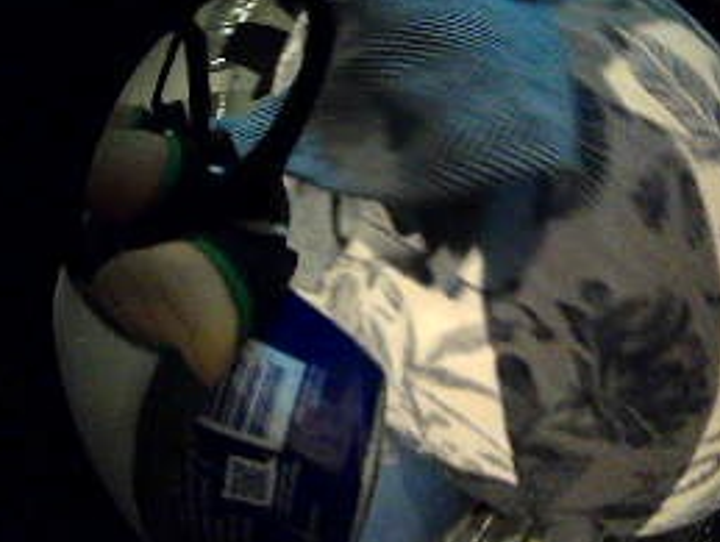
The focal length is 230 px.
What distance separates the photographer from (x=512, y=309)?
0.093 meters

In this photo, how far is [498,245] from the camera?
9.3 cm

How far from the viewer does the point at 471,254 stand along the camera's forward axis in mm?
107

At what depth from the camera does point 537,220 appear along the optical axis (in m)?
0.074

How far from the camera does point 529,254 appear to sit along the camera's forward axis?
81 millimetres

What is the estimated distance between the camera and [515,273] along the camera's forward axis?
0.089 metres

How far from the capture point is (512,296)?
3.62 inches

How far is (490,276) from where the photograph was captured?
101mm

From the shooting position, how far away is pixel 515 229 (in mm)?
84

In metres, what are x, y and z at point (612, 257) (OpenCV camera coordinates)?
(0.094, -0.007, 0.048)

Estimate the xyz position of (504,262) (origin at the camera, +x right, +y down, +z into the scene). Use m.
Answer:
(0.067, -0.004, 0.092)
